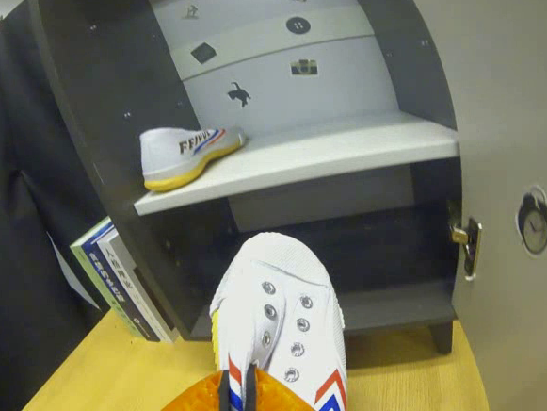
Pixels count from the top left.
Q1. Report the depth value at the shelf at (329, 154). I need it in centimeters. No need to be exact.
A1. About 28 centimeters

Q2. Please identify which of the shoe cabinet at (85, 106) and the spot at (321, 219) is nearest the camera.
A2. The shoe cabinet at (85, 106)

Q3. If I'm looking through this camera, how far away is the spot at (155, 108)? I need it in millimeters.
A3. About 386 millimeters

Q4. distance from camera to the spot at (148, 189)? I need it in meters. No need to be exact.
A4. About 0.31 meters

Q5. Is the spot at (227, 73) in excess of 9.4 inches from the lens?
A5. Yes

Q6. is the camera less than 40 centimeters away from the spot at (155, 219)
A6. Yes

